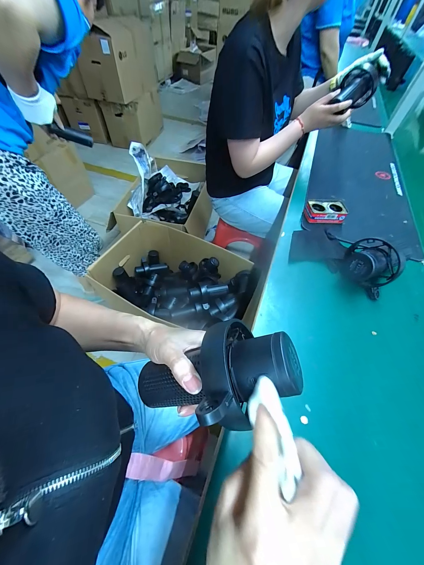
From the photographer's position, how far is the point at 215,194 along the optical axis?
0.904m

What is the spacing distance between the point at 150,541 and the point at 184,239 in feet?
3.193

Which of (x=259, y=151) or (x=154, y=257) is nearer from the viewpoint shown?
(x=259, y=151)

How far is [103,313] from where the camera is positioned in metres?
0.306

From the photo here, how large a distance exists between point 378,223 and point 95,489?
751 millimetres

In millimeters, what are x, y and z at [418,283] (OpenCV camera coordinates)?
(449, 3, 462)

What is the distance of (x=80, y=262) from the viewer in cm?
90.7

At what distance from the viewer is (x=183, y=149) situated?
230.2cm

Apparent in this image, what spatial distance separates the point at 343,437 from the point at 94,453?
35.5cm

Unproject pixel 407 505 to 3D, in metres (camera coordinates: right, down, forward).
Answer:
(0.252, 0.288, 0.275)

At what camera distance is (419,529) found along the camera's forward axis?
0.849 ft

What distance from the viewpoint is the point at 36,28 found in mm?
383

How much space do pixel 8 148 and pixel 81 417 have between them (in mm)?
690

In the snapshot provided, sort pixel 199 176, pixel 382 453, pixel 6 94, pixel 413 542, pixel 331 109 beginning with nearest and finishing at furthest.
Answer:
pixel 413 542 → pixel 382 453 → pixel 6 94 → pixel 331 109 → pixel 199 176

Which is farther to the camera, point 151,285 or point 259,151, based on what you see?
point 151,285

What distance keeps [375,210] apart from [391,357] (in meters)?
0.436

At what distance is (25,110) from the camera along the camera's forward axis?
1.754ft

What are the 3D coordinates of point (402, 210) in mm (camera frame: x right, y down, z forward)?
(555, -211, 619)

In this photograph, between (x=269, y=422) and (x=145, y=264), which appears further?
(x=145, y=264)

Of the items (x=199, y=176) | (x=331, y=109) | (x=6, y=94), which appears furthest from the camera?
(x=199, y=176)

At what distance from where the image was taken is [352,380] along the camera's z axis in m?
0.376

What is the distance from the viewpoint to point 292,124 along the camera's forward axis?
65.1 centimetres

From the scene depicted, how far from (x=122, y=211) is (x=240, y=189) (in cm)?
71.3
